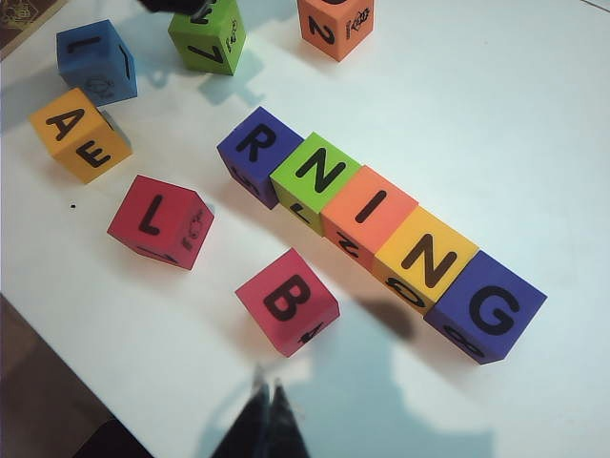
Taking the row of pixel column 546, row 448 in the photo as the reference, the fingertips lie above it.
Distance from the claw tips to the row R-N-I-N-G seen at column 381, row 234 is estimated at 8.5 inches.
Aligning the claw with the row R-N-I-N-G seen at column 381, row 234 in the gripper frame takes 2.1 inches to the right and 3.1 inches down.
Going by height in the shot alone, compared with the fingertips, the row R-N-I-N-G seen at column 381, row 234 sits higher.
